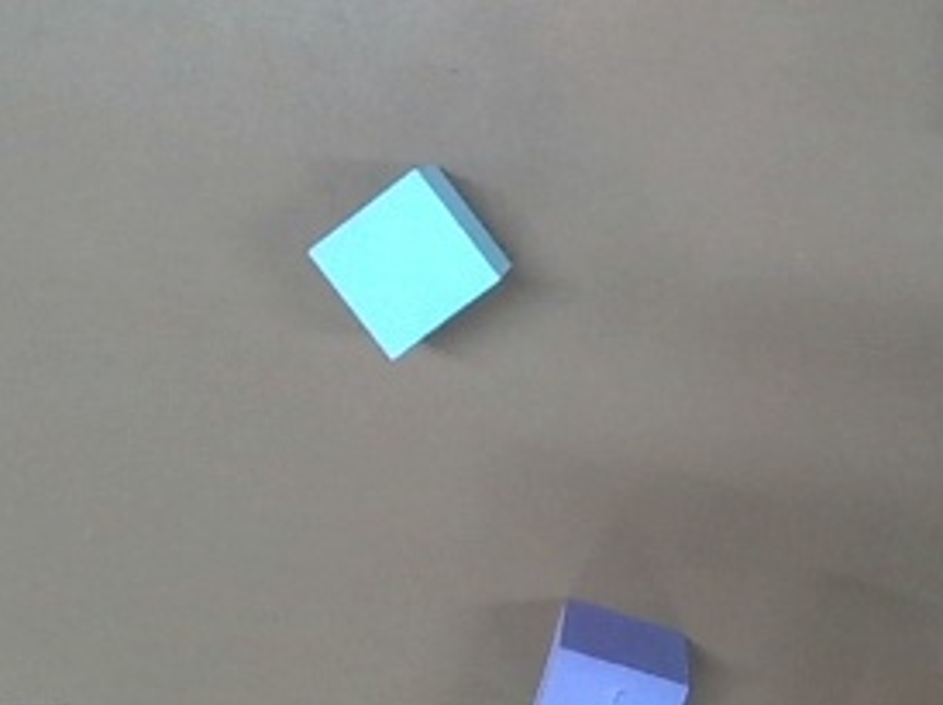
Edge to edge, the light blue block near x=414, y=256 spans 6.5 centimeters.
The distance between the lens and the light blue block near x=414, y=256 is 57.2 centimeters.
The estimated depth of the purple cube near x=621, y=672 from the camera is 59.2 centimeters.
